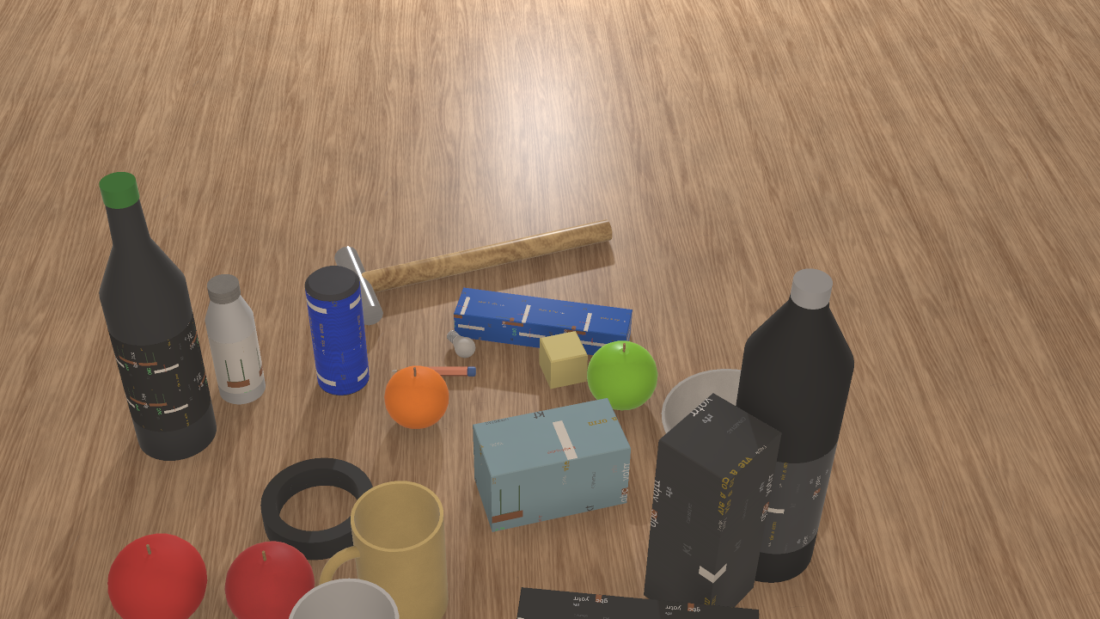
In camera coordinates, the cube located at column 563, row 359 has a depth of 134.1 cm.
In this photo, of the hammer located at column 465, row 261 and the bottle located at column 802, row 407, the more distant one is the hammer.
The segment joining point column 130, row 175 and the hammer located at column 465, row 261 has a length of 45.5 cm.
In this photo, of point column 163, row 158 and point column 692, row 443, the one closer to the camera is point column 692, row 443.
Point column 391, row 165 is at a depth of 166.8 cm.
